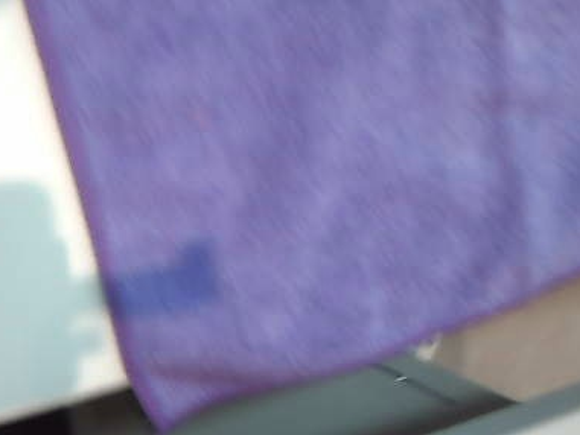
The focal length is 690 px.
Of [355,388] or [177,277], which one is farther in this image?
[355,388]

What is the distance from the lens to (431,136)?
0.239m

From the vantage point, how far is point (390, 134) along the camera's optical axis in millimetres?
232

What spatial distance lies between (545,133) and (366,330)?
9.9cm

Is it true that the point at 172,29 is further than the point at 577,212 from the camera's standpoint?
No

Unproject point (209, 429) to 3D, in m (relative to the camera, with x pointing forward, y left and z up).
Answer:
(0.554, 0.065, -0.171)

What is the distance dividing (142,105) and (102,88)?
1.2 centimetres

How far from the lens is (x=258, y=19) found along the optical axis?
0.673ft

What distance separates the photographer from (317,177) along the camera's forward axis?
0.223 m

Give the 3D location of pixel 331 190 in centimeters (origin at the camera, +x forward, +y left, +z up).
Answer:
(22.6, -1.3, 0.9)

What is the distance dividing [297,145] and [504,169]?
83 mm

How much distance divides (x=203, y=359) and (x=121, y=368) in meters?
0.025

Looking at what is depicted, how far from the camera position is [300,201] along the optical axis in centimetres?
22.2

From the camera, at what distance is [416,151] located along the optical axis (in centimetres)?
23.8

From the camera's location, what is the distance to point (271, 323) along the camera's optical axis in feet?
0.737

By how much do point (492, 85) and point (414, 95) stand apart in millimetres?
32

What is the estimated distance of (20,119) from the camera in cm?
18.3

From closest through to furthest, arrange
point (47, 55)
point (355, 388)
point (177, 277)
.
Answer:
1. point (47, 55)
2. point (177, 277)
3. point (355, 388)

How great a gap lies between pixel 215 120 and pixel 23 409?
0.102 meters

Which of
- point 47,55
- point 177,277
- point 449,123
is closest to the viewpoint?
point 47,55

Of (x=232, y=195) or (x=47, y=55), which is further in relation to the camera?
(x=232, y=195)

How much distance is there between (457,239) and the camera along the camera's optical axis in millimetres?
252

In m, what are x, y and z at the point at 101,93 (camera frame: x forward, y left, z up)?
(0.190, 0.052, 0.034)
